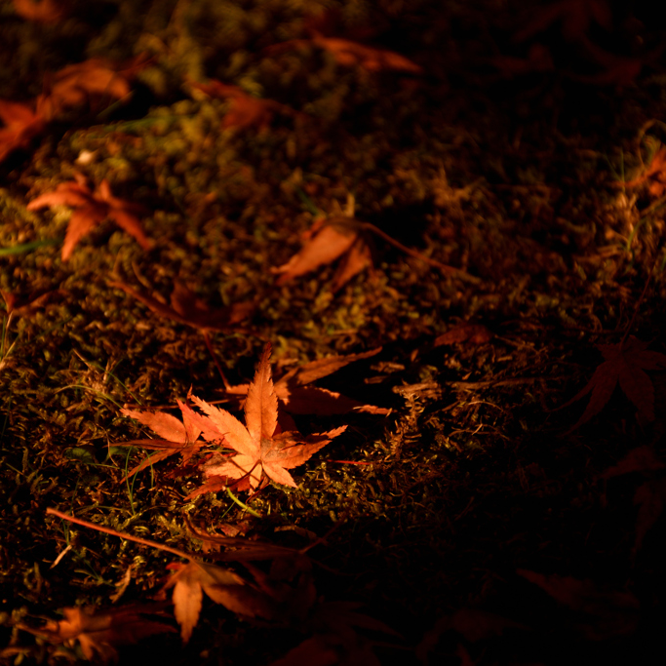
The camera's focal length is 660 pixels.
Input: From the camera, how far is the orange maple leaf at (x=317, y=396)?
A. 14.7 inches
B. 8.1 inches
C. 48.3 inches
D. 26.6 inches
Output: B
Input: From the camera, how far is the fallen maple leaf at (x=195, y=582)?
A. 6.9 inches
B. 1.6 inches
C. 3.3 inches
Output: A
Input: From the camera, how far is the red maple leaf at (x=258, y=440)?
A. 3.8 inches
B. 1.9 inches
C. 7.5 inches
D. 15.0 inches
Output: C
